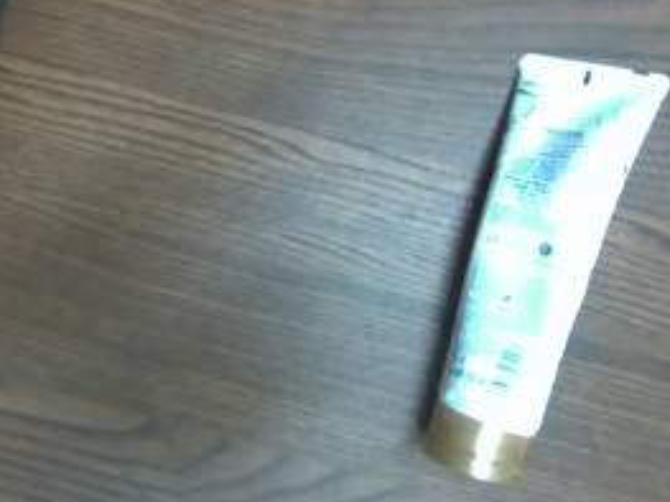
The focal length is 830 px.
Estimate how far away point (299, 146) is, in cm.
44.3
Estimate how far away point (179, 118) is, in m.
0.444
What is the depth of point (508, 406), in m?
0.379
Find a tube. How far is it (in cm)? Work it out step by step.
Pixel: (584, 105)
Edges: (447, 465), (598, 65)
Size in the image = √((598 − 447)² + (465 − 65)²) = 428 px
Actual size ≈ 21.7 cm
Depth = focal length × actual size / size in the image = 830 × 21.7 / 428 = 42.1 cm
